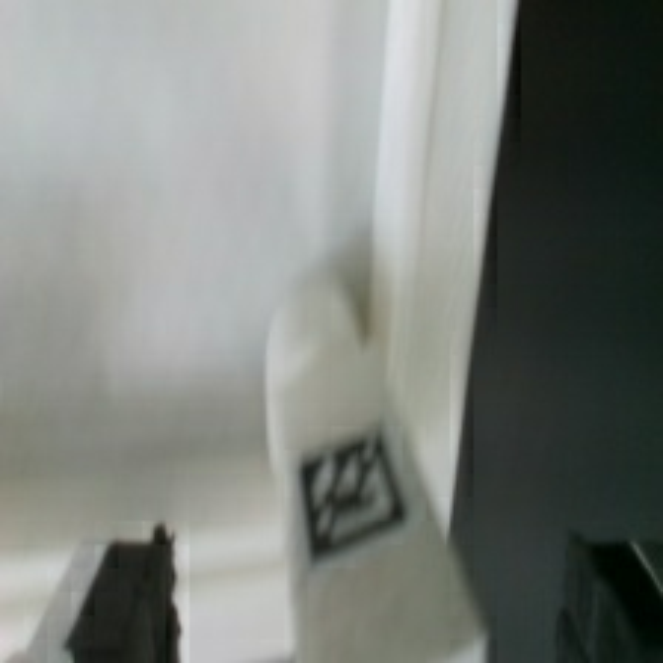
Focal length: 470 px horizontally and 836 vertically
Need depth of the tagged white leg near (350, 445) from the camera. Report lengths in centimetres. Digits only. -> 11.1
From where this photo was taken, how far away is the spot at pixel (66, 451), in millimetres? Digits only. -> 157
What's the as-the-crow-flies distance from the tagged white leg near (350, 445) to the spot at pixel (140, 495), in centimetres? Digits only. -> 8.0
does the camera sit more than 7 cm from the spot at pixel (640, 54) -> yes
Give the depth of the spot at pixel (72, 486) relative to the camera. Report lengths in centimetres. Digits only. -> 15.2
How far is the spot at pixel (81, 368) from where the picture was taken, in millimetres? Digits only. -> 151
